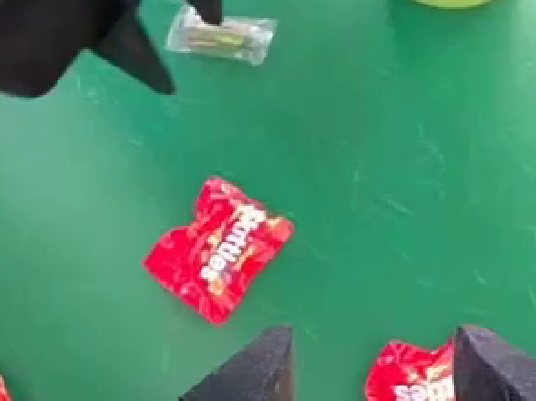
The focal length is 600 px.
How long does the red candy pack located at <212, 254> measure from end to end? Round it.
Looks like 8cm.
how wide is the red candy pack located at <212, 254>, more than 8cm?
No
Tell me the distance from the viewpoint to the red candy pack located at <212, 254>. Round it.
Somewhere near 38cm.
